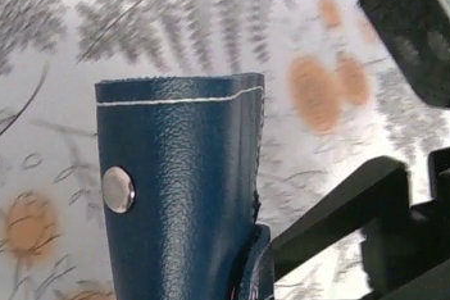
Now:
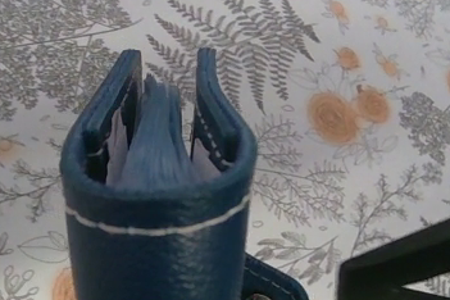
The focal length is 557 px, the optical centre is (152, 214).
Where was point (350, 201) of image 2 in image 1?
hidden
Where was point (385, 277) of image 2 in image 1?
moved
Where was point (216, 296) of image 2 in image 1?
on the gripper
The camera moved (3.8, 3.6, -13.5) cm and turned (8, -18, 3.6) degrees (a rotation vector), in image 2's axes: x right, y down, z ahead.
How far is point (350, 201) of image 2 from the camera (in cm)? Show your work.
Match in image 1: hidden, so can't triangulate
Depth by eye: about 36.5 cm
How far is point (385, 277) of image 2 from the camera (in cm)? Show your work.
Match in image 1: it moved, so can't triangulate
Depth by eye: about 14.1 cm
